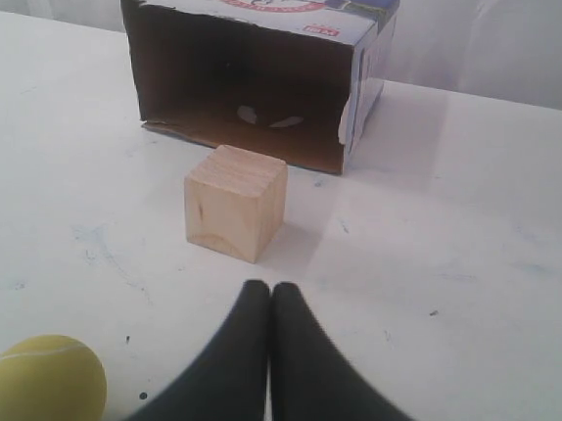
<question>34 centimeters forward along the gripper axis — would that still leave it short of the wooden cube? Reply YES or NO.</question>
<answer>NO</answer>
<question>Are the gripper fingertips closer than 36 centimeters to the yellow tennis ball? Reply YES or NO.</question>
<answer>YES</answer>
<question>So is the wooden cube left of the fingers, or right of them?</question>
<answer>Left</answer>
